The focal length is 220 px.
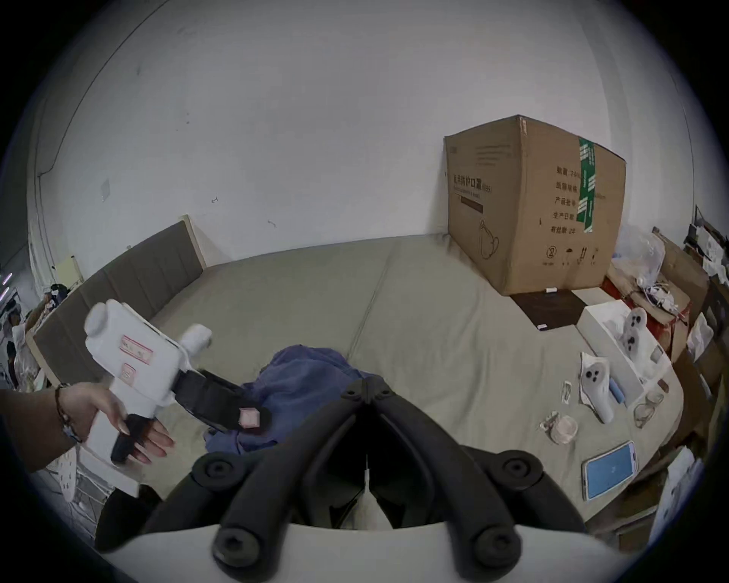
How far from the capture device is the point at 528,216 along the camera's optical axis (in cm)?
42.2

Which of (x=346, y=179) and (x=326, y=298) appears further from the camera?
(x=346, y=179)

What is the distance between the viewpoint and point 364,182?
3.114 feet

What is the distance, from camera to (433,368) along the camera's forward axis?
0.39m

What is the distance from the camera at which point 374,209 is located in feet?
3.34

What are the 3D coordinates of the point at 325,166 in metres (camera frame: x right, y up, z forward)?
(-0.187, 0.597, 0.909)

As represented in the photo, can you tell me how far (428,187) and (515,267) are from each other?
635 mm

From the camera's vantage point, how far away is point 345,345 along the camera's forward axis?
1.551 ft

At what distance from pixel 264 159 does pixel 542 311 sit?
1.29 meters

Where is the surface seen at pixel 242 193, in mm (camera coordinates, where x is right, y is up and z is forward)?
(-660, 531, 965)

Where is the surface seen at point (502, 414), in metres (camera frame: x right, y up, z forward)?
(0.231, -0.205, 0.273)

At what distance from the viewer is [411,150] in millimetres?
855

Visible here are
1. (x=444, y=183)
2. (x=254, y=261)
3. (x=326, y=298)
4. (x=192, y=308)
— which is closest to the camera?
(x=326, y=298)

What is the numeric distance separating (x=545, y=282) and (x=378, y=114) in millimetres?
960

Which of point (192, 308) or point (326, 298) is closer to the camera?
point (326, 298)

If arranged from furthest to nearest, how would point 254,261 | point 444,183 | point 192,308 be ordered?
point 254,261 > point 444,183 > point 192,308

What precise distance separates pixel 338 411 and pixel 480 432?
31.4 centimetres

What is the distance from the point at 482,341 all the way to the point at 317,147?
102.4 cm

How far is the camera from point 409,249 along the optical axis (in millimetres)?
905

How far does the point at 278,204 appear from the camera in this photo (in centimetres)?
100.5

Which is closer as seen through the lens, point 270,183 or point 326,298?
point 326,298

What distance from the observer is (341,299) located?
633 millimetres

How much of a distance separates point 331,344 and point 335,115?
97.8 cm
